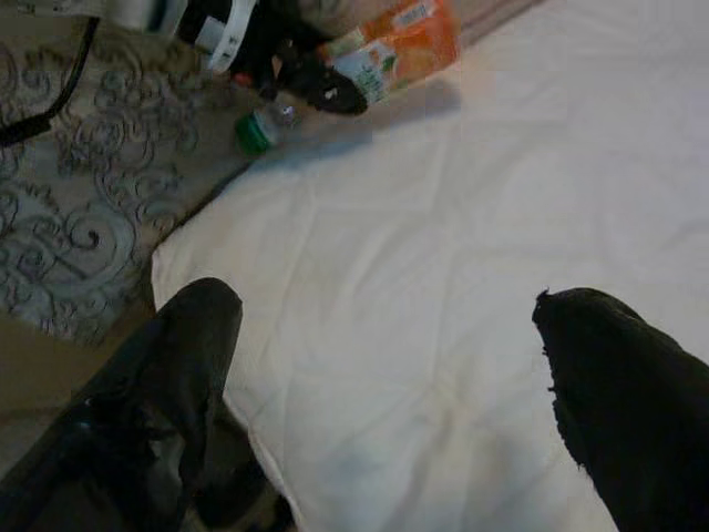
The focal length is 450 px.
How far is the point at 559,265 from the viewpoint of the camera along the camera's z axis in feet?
0.870

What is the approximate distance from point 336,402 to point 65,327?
0.755 ft

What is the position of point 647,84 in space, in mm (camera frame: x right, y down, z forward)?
(218, -132, 334)

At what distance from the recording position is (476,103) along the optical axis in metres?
0.358

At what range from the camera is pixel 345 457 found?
250 mm

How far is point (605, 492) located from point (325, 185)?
288mm

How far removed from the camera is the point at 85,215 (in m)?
0.327

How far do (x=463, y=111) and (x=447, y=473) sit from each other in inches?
10.37

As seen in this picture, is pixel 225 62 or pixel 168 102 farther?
pixel 168 102

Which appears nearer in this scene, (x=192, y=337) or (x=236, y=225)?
(x=192, y=337)

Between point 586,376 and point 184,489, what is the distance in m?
0.072

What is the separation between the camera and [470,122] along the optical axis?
1.138 feet

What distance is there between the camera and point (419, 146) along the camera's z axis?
1.126 feet

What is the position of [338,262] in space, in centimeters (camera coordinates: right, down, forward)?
(-1.1, 0.0, 30.1)

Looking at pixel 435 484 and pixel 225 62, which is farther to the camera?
pixel 225 62

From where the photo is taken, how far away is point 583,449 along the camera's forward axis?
86 mm

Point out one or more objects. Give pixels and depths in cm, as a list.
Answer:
- green cap (252,131): 37.6 cm
- bottle (394,55): 32.3 cm

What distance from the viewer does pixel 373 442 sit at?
0.805ft
